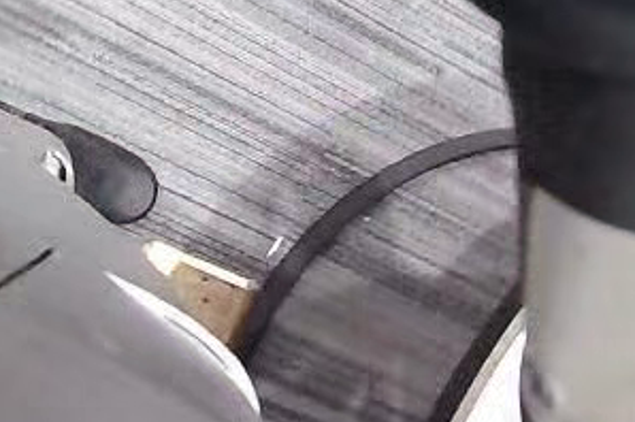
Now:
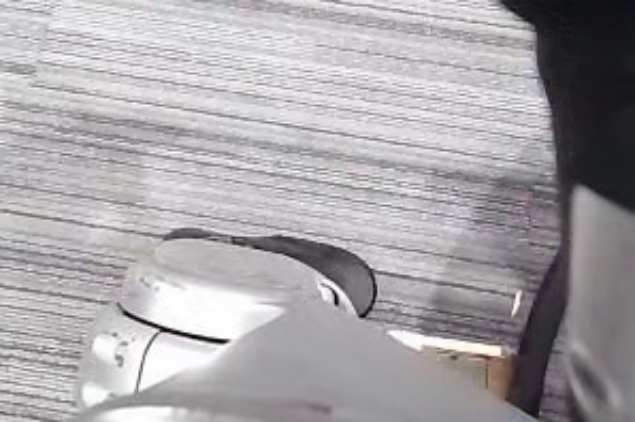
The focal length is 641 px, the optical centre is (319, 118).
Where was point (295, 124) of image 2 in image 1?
[129, 27]
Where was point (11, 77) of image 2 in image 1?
out of view
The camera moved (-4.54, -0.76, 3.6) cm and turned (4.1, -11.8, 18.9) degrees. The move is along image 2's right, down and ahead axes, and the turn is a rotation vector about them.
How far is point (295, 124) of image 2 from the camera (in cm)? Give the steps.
In image 1: (129, 27)
Lens distortion: small
With the camera's turn undone = (129, 27) rotated by (-4.1, 11.8, -18.9) degrees = (254, 118)
Shift in x = 254 - 295 = -41 px
Pixels from centre = 254 - 319 = -65 px
Depth = (focal length * move right - pixels from centre * move ahead) / shift = (641 * (-4.54) - (-65) * 3.6) / (-41) = (-2910.14 - (-234)) / (-41) = -2676.14 / (-41) = 65.3 cm
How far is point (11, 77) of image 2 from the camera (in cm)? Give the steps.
In image 1: out of view, so can't triangulate
Depth ≈ 65.6 cm
